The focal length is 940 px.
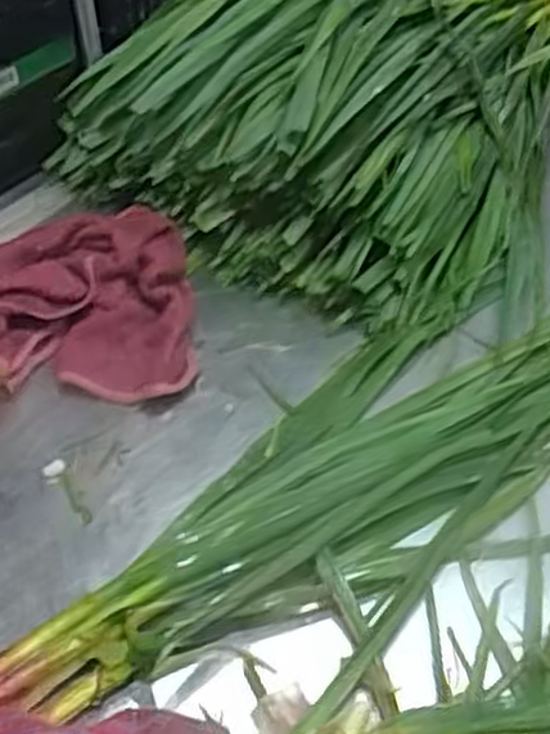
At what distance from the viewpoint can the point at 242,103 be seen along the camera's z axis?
0.791 m

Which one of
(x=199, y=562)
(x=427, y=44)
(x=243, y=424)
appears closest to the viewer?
(x=199, y=562)

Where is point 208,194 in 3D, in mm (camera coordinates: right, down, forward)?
(-57, -149, 806)

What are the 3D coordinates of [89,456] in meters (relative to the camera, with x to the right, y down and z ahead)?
(-0.135, 0.065, 0.692)

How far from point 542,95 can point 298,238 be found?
32.0 centimetres

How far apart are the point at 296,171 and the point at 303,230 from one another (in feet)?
0.175

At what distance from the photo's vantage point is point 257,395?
72.7 cm

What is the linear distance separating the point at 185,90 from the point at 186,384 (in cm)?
26.5

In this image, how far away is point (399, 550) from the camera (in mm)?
633

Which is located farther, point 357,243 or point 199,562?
point 357,243

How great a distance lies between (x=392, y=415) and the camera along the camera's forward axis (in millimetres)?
695

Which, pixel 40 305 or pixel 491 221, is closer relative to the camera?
pixel 40 305

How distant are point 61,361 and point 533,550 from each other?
1.252 feet

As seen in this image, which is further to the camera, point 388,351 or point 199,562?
point 388,351

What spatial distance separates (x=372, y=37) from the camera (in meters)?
0.783

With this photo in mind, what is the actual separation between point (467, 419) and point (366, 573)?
145 mm

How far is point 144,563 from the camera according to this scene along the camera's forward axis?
0.615 m

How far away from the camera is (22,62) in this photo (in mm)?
843

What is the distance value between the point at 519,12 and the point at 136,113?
40.0 centimetres

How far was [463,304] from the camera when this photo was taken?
0.783 m

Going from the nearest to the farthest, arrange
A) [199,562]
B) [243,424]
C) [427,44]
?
[199,562] → [243,424] → [427,44]

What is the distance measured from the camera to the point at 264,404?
0.720m

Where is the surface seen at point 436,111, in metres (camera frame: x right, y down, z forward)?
(0.139, -0.221, 0.800)
